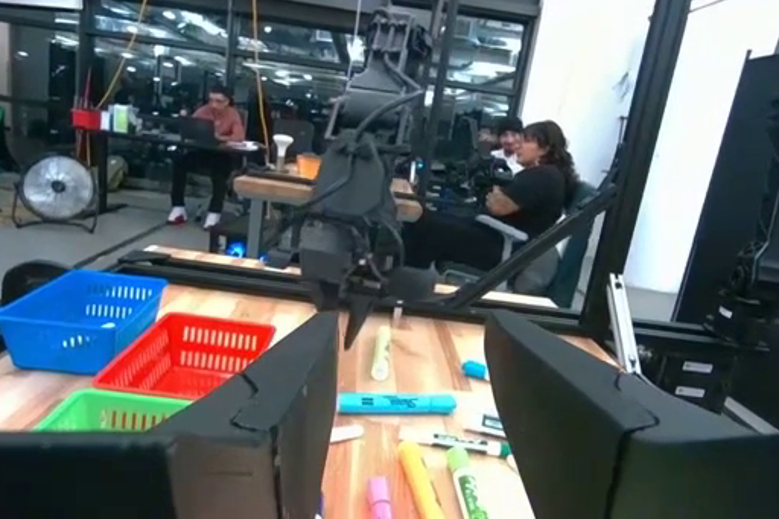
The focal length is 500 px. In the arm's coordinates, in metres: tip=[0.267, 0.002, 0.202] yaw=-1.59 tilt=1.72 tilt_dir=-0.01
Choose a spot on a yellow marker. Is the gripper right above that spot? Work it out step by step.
Yellow marker: pixel (410, 452)
Spot straight below the gripper: below the image
Error right in the image: about 0.042 m
Error up in the image: about 0.270 m
Image right, in the arm's axes = (cos(yaw), sin(yaw)) = (cos(-1.59), sin(-1.59)) = (-0.019, -1.000)
Image up, in the arm's axes = (-sin(yaw), cos(yaw)) = (1.000, -0.019)
Move = error right * image right + error up * image up = 0.042 * (-0.019, -1.000) + 0.270 * (1.000, -0.019) = (0.269, -0.047) m
Goal = tip + move = (0.267, 0.002) + (0.269, -0.047) = (0.536, -0.045) m
Distance to move = sqrt(0.269^2 + (-0.047)^2) = 0.273 m
Lined up (within 0.02 m)? 0.273 >= 0.02, so no
